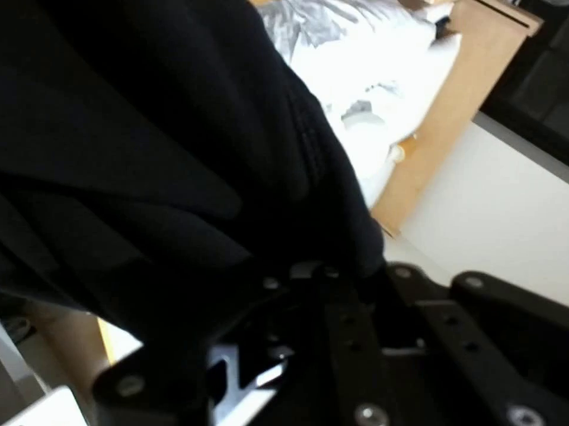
1. The spot at x=482, y=360 and the spot at x=370, y=98: distance?
(A) 2261 mm
(B) 1420 mm
(C) 892 mm
A
2. Need the closer of the spot at x=370, y=98 and the spot at x=482, y=360 to the camera.
(A) the spot at x=482, y=360
(B) the spot at x=370, y=98
A
3. For the spot at x=409, y=399 and the spot at x=347, y=132, whose distance to the camera is larger?
(A) the spot at x=409, y=399
(B) the spot at x=347, y=132
B
4. For this image, determine the depth of the spot at x=501, y=303.
(A) 113 mm
(B) 242 mm
A
